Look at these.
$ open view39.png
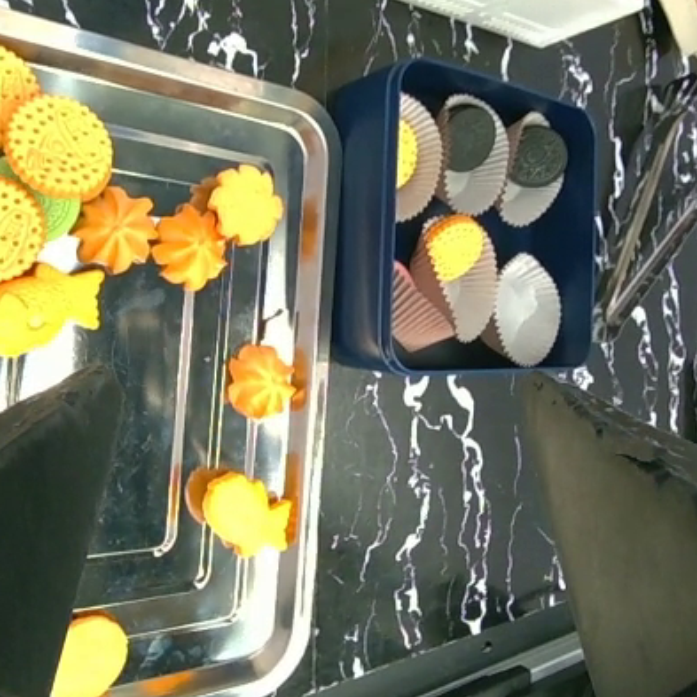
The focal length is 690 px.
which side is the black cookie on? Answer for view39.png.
Right
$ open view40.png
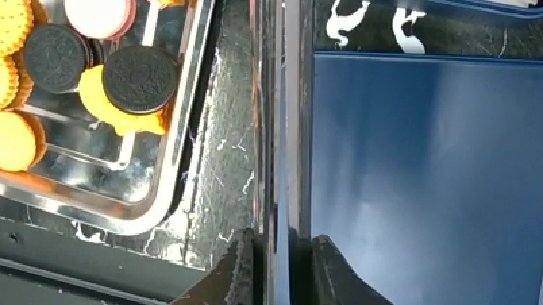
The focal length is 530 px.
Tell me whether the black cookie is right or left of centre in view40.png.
Left
